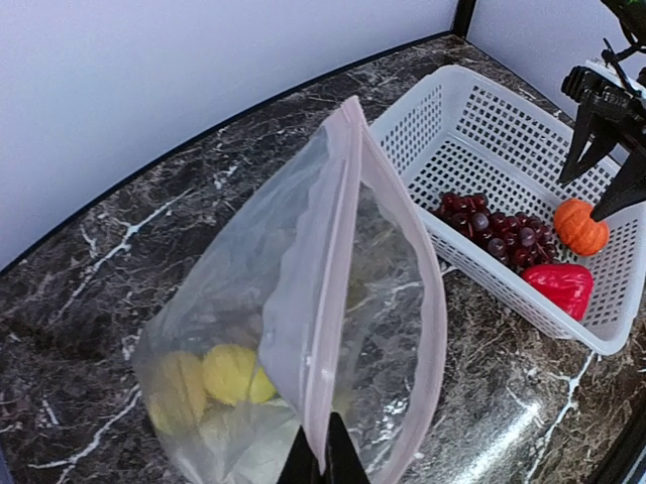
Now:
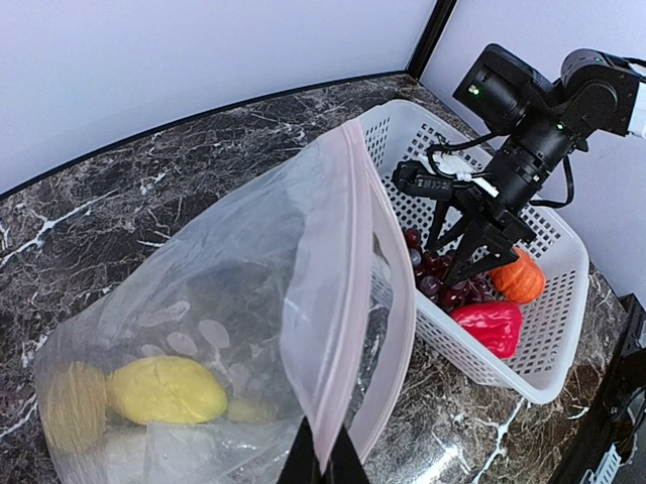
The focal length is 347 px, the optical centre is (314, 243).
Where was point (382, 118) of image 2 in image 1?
[433, 86]
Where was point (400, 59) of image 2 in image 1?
[443, 19]
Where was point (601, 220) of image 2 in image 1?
out of view
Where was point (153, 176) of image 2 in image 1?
[225, 170]
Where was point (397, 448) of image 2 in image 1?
[474, 403]
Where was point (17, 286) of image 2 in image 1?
[111, 289]
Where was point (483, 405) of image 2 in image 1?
[555, 359]
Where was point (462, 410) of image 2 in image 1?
[535, 365]
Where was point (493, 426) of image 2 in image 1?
[564, 379]
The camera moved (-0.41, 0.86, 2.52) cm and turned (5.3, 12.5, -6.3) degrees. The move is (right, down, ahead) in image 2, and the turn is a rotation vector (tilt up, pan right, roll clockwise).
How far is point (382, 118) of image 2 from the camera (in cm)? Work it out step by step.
Same point in image 1: (433, 86)
Lens distortion: too large to triangulate
Depth: about 41.5 cm
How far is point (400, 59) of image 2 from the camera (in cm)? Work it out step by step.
Same point in image 1: (443, 19)
Lens distortion: too large to triangulate
Depth: about 71.0 cm
